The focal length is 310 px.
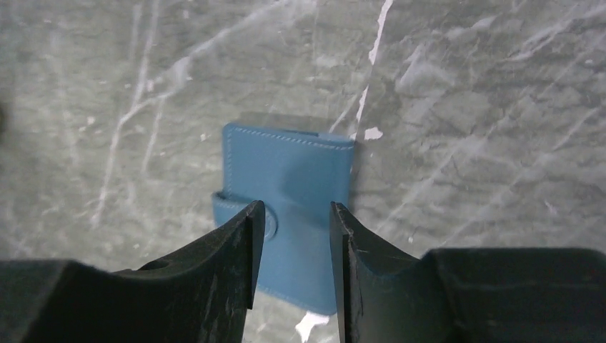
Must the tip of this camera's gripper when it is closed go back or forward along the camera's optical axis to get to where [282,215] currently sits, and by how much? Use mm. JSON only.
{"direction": "forward", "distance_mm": 22}

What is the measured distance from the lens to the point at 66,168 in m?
0.252

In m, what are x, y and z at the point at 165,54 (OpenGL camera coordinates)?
(-0.087, 0.070, -0.188)

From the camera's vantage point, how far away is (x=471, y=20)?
0.425 feet

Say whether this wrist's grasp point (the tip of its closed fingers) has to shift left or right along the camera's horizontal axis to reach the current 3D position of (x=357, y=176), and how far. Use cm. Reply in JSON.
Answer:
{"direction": "right", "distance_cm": 3.2}

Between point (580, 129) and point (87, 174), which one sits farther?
point (87, 174)

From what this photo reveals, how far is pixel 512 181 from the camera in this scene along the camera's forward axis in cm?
14.1

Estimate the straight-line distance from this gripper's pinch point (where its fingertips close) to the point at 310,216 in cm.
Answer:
1.9

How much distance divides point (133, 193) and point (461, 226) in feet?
0.727

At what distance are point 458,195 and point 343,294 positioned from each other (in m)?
0.089

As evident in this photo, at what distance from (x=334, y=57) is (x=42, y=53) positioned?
222 millimetres

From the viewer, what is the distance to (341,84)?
0.511 feet

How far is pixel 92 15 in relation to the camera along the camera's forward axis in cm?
19.9

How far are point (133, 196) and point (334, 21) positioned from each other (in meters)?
0.191

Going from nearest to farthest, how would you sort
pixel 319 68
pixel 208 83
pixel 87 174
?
1. pixel 319 68
2. pixel 208 83
3. pixel 87 174

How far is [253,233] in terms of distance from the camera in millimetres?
121

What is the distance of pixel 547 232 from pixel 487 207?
0.027 metres

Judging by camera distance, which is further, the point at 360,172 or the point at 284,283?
the point at 284,283

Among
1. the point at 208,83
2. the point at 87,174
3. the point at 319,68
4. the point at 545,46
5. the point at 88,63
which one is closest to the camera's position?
the point at 545,46

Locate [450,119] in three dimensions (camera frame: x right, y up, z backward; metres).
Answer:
(0.066, 0.023, -0.143)

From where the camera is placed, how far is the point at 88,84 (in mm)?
218

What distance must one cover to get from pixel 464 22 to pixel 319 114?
0.252 feet

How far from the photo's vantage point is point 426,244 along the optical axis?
0.163 meters

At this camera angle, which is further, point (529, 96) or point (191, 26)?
point (191, 26)

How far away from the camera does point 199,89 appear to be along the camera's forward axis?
0.610 ft

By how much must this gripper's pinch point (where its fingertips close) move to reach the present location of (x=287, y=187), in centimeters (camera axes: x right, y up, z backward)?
(-0.5, 0.9, -1.5)

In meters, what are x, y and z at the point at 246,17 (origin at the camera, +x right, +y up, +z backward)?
(-0.033, 0.081, -0.163)
